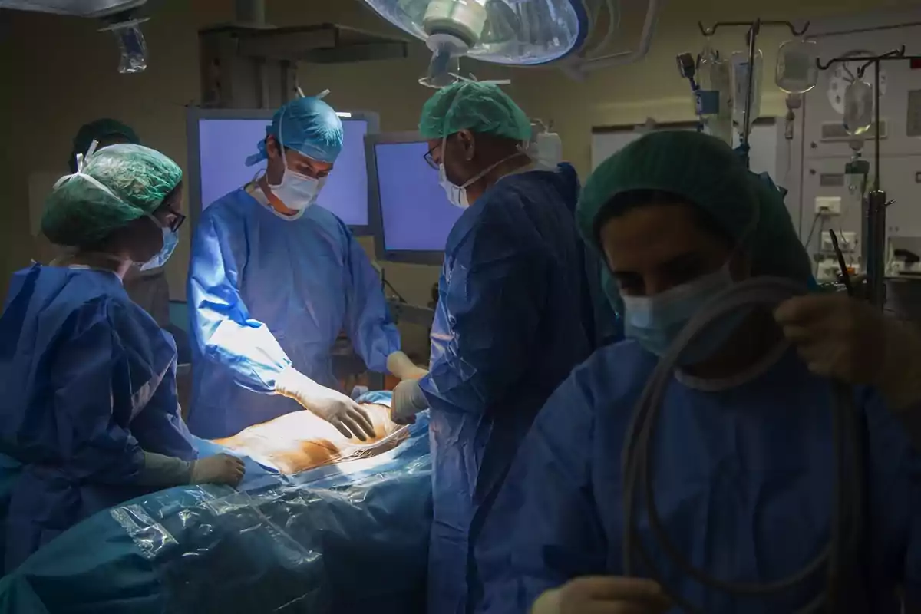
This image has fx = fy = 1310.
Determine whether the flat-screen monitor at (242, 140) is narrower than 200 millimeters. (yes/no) No.
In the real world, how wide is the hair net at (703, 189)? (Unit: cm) Approx. 26.8 centimeters.
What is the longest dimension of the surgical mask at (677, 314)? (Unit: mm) Approx. 168 millimeters.
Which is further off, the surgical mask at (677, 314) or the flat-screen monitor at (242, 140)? The flat-screen monitor.
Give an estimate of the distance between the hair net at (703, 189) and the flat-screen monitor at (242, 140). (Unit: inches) Approx. 65.3 inches.
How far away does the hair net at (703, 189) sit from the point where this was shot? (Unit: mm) Approx. 1754 millimeters.
